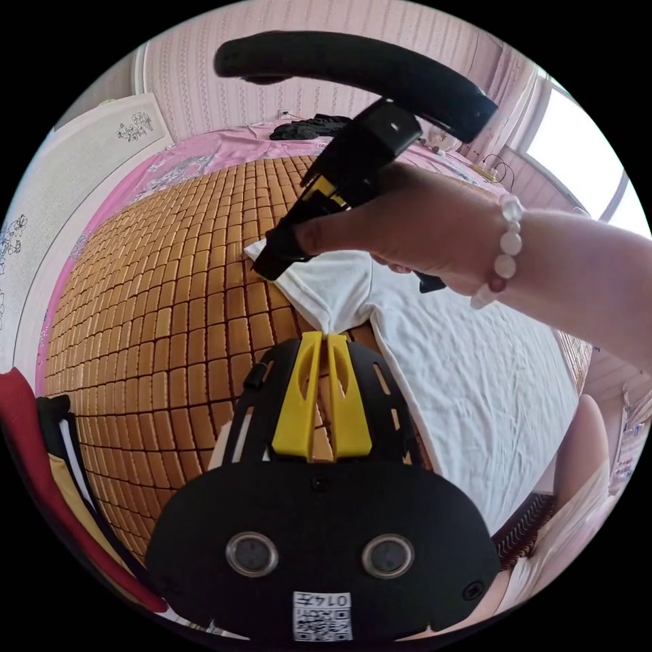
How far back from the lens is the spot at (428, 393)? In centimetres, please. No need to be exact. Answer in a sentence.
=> It's roughly 19 centimetres from the lens.
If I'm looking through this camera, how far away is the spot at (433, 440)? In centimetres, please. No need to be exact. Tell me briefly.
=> Close to 17 centimetres.
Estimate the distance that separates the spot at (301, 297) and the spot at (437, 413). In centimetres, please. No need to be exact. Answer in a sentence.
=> They're about 21 centimetres apart.
